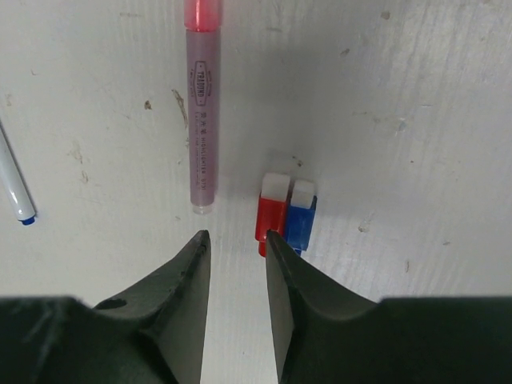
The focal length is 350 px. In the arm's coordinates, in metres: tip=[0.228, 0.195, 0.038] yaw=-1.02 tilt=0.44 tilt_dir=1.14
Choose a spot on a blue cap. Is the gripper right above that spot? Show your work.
Blue cap: at (299, 215)
Going straight down, the gripper lands at: (251, 209)
Gap right in the image ≈ 0.024 m
Gap up in the image ≈ 0.008 m
Image right, in the arm's axes = (cos(yaw), sin(yaw)) = (cos(-1.02), sin(-1.02)) = (0.523, -0.852)
Image up, in the arm's axes = (-sin(yaw), cos(yaw)) = (0.852, 0.523)
Move = gap right × image right + gap up × image up = 0.024 × (0.523, -0.852) + 0.008 × (0.852, 0.523) = (0.019, -0.016) m
New position = tip + move = (0.228, 0.195) + (0.019, -0.016) = (0.247, 0.179) m
Length of the move = √(0.019² + (-0.016)²) = 0.025 m
Lined up (within 0.02 m)? 0.025 ≥ 0.02, so no
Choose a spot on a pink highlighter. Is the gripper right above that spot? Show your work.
Pink highlighter: at (207, 175)
Going straight down, the gripper lands at: (251, 209)
Gap right in the image ≈ -0.020 m
Gap up in the image ≈ 0.018 m
Image right, in the arm's axes = (cos(yaw), sin(yaw)) = (cos(-1.02), sin(-1.02)) = (0.523, -0.852)
Image up, in the arm's axes = (-sin(yaw), cos(yaw)) = (0.852, 0.523)
Move = gap right × image right + gap up × image up = -0.020 × (0.523, -0.852) + 0.018 × (0.852, 0.523) = (0.005, 0.026) m
New position = tip + move = (0.228, 0.195) + (0.005, 0.026) = (0.233, 0.221) m
Length of the move = √(0.005² + 0.026²) = 0.026 m
Lined up (within 0.02 m)? 0.026 ≥ 0.02, so no
